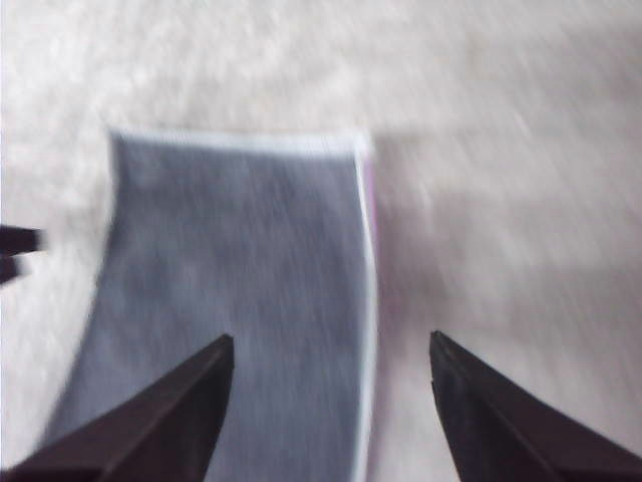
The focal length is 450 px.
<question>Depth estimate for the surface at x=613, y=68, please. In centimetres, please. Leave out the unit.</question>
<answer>16.2</answer>
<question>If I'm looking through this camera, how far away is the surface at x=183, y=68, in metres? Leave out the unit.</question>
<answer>0.316</answer>
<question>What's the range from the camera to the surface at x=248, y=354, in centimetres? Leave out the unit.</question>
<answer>22.6</answer>
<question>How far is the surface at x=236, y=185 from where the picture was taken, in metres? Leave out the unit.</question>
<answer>0.259</answer>
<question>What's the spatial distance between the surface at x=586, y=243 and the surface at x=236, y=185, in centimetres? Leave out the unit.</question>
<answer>17.8</answer>
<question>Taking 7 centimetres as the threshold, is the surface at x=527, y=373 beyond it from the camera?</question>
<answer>Yes.</answer>
